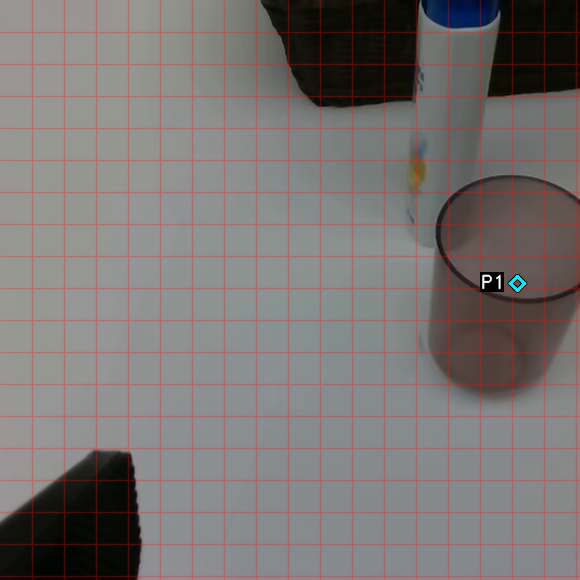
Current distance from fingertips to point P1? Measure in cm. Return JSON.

{"result_cm": 23.4}

